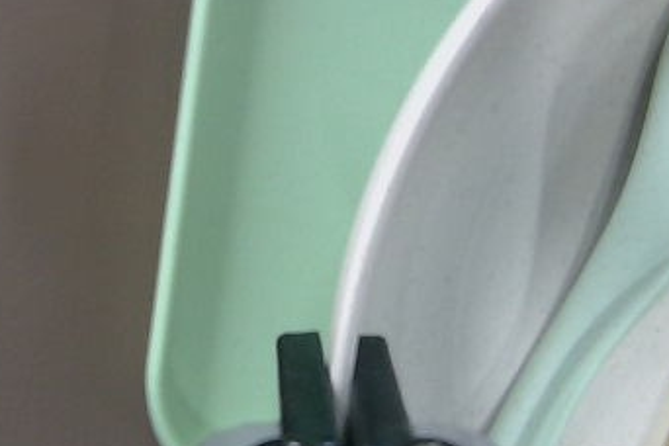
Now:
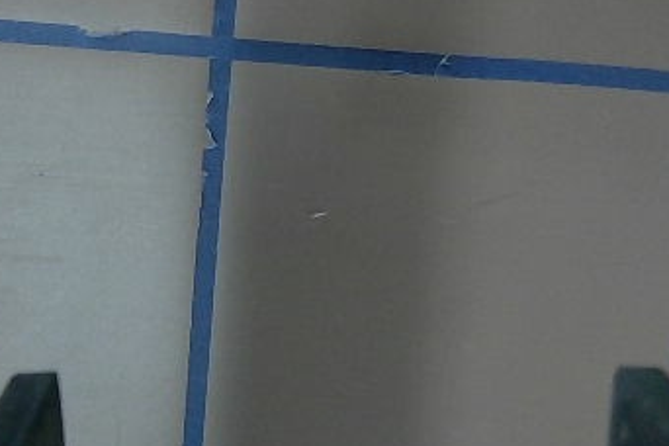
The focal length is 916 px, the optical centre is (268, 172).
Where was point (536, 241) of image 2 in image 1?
out of view
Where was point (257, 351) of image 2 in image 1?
out of view
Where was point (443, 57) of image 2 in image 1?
out of view
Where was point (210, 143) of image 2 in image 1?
out of view
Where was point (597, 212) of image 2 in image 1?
out of view
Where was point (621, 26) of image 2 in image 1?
out of view
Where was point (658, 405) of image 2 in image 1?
on the gripper
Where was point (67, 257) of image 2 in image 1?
out of view
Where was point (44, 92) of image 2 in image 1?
out of view
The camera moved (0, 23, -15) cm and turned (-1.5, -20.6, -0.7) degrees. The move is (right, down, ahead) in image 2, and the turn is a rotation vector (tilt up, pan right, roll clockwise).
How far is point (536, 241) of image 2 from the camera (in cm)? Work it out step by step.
Match in image 1: out of view, so can't triangulate
Depth by eye ≈ 42.6 cm
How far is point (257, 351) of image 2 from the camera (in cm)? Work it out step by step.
Match in image 1: out of view, so can't triangulate
Depth by eye ≈ 43.5 cm
